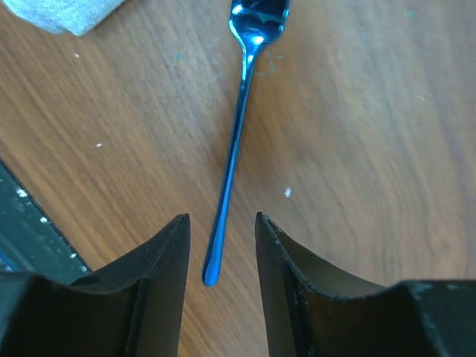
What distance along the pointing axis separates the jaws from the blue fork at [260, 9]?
59 mm in the pointing direction.
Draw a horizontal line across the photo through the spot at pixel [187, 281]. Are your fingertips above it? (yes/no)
Yes.
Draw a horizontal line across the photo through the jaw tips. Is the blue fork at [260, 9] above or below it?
The blue fork at [260, 9] appears above the jaw tips in the photo.
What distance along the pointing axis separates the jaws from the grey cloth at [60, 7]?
50 mm in the pointing direction.
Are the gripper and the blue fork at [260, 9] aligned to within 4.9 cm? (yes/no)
no
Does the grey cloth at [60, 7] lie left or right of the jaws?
Left, that's it.
